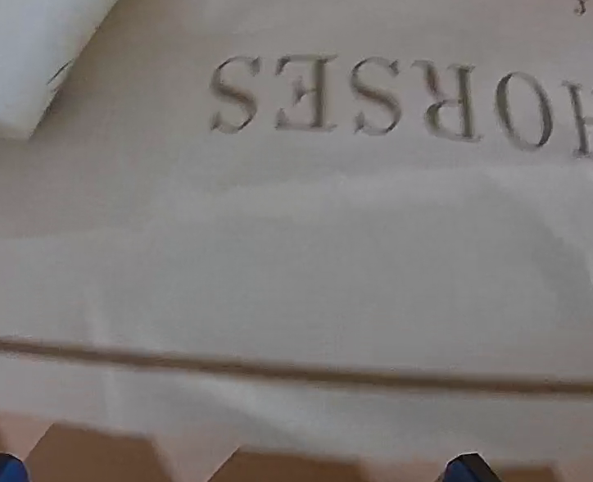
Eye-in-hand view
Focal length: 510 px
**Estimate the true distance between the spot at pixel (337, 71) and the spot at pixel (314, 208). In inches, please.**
1.9 inches

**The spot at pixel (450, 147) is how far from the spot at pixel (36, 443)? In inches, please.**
6.3 inches

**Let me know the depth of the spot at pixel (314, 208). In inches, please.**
5.8 inches

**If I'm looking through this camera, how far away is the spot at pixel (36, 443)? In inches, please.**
5.3 inches

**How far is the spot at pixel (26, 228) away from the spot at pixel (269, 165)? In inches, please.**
3.3 inches

